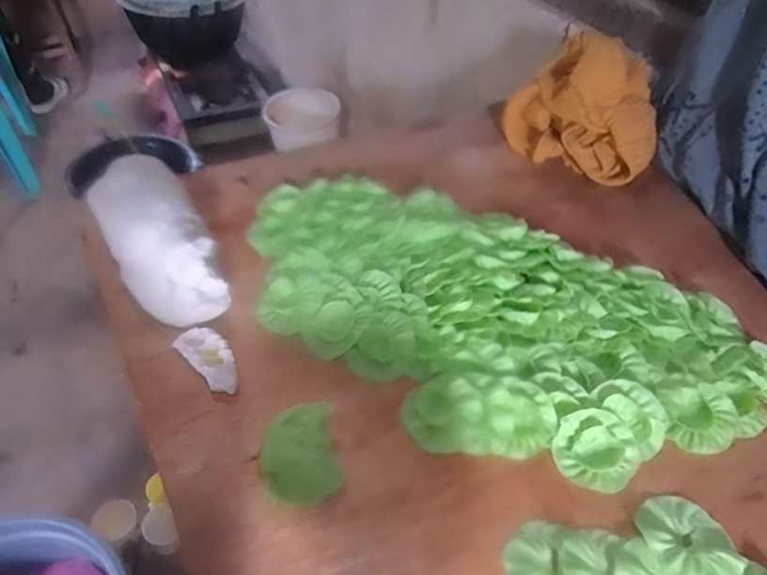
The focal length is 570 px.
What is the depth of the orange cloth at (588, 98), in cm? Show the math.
Opposite edges: (595, 31), (596, 183)
Actual size ≈ 20.2 cm
Size in the image = √((596 − 595)² + (183 − 31)²) = 152 px
Distance = focal length × actual size / size in the image = 570 × 20.2 / 152 = 75.8 cm
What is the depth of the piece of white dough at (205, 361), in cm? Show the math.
Opposite edges: (183, 332), (235, 392)
Actual size ≈ 7.4 cm
Size in the image = √((235 − 183)² + (392 − 332)²) = 79 px
Distance = focal length × actual size / size in the image = 570 × 7.4 / 79 = 53.4 cm
